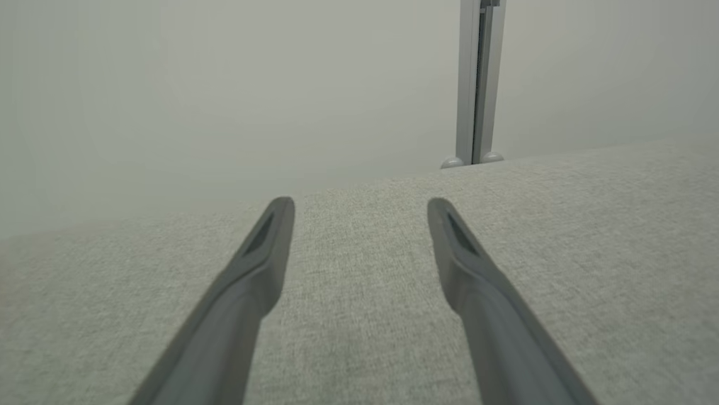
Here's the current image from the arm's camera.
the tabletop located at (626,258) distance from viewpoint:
15.5 cm.
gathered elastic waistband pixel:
Not in frame.
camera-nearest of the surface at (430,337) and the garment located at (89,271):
No garment in this image.
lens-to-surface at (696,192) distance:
19.6 cm.
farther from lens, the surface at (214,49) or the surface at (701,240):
The surface at (214,49).
